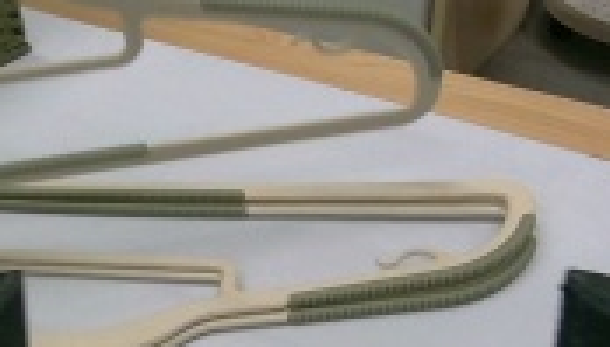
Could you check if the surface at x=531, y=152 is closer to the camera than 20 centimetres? Nope.
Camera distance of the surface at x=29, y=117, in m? 0.461 metres.
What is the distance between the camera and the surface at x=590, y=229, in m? 0.364 metres.
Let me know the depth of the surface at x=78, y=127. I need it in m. 0.449 metres.
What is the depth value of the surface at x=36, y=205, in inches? 14.9 inches.
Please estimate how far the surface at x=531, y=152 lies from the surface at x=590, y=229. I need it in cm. 6.8 centimetres.
